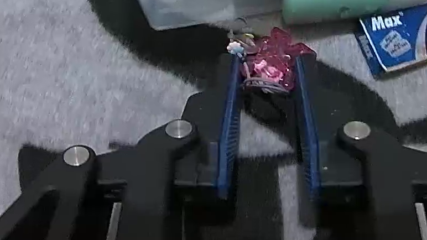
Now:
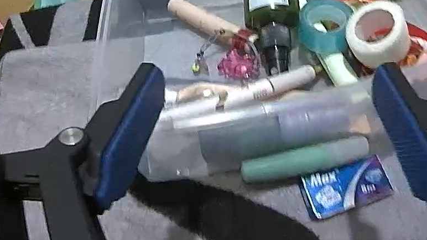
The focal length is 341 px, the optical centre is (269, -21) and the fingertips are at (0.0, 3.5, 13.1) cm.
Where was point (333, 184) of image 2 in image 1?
[400, 29]
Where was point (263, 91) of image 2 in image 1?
out of view
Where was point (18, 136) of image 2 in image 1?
out of view
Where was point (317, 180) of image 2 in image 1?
[379, 24]
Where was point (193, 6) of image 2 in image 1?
out of view
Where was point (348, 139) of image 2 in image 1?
out of view
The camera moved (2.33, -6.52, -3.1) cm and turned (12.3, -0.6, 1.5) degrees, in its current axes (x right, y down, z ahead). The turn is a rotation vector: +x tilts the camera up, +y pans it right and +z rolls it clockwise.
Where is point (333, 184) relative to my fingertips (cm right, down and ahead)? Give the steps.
In image 1: (400, 29)
Lens distortion: large, but it mostly cancels out here
With the camera's turn undone = (400, 29) rotated by (-12.3, 0.6, -1.5) degrees = (414, 104)
Shift in x = 414 - 333 = 81 px
Pixels from centre = 414 - 269 = 145 px
Depth = (focal length * move right - pixels from centre * move ahead) / shift = (341 * 2.33 - 145 * (-3.1)) / 81 = (794.53 - (-449.5)) / 81 = 1244.03 / 81 = 15.4 cm
Right of the camera ~ 3.4 cm
Down from the camera ~ 10.9 cm
From the fingertips = (right, down, depth) - fingertips = (3.4, 10.9, 15.4) - (0.0, 3.5, 13.1) = (3.4, 7.4, 2.3) cm
Between the fingers? no
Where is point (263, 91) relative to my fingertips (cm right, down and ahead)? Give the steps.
In image 1: out of view, so can't triangulate
Estimated depth ~ 19.2 cm
Right of the camera ~ -0.4 cm
Down from the camera ~ 6.6 cm
From the fingertips = (right, down, depth) - fingertips = (-0.4, 6.6, 19.2) - (0.0, 3.5, 13.1) = (-0.4, 3.1, 6.1) cm
Between the fingers? no
